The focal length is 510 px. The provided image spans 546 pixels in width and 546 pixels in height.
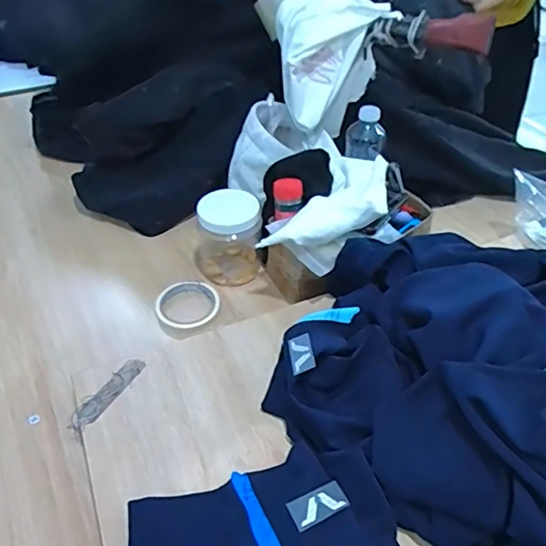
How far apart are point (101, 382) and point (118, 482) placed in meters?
0.129

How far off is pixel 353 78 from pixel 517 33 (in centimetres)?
73.7

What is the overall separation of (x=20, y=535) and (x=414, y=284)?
50.7 centimetres

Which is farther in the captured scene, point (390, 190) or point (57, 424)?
point (390, 190)

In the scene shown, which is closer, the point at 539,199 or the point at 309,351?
the point at 309,351

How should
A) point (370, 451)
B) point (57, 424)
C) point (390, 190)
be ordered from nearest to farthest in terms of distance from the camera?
point (370, 451) → point (57, 424) → point (390, 190)

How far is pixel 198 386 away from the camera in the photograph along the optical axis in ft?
2.038

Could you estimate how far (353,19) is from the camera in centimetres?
75.2

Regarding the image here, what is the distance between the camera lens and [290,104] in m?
0.810

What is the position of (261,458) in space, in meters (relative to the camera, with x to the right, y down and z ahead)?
(-0.012, 0.200, 0.549)

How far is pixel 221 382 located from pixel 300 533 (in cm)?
20.1

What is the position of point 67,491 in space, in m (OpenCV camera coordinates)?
(-0.222, 0.236, 0.551)

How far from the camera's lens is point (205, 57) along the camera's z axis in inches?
37.77

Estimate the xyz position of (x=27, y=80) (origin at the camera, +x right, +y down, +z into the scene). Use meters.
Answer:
(-0.630, -0.494, 1.311)

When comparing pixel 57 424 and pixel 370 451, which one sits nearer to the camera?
pixel 370 451

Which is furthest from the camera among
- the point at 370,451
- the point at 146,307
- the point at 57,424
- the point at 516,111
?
the point at 516,111

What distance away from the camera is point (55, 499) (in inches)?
21.46

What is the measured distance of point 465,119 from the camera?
110.9cm

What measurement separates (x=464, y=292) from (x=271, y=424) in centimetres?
26.5

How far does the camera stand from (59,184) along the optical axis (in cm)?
96.0

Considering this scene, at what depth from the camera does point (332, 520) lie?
0.492 m

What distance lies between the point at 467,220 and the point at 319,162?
34.1 centimetres

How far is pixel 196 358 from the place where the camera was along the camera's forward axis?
2.137ft
